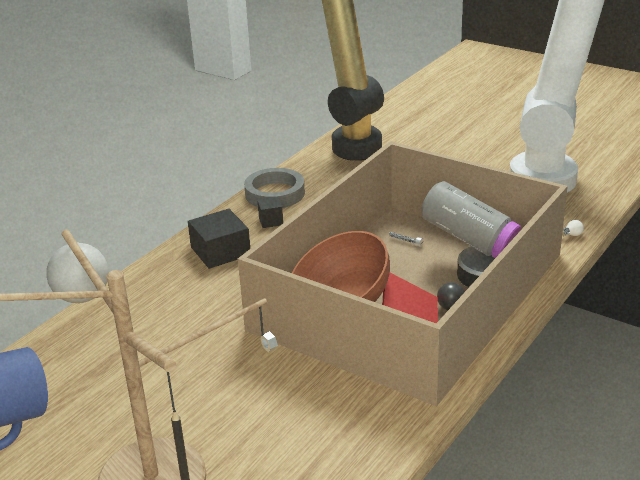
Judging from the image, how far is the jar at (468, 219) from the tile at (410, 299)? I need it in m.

roughly 0.16 meters

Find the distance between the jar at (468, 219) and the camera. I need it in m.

roughly 1.38 meters

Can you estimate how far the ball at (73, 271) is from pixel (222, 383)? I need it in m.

roughly 0.30 meters

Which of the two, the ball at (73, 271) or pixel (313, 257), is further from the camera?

pixel (313, 257)

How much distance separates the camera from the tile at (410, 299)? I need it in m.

roughly 1.31 meters

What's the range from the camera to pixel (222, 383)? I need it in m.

roughly 1.25 meters

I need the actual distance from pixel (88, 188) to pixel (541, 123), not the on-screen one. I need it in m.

roughly 1.86 meters

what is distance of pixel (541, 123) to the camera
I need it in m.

roughly 1.57 meters

